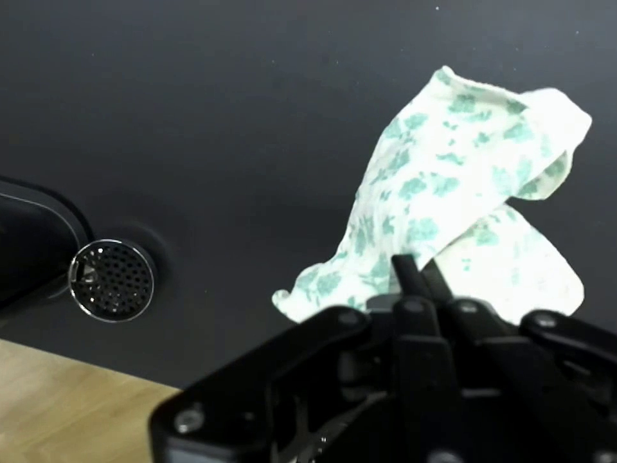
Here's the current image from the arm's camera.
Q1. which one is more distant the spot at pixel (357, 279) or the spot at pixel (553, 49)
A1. the spot at pixel (553, 49)

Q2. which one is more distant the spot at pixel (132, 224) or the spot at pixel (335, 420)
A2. the spot at pixel (132, 224)

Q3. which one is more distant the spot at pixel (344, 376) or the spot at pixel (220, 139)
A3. the spot at pixel (220, 139)

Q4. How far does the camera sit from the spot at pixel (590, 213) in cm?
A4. about 50.2cm

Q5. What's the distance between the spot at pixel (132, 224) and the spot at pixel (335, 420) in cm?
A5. about 45.1cm

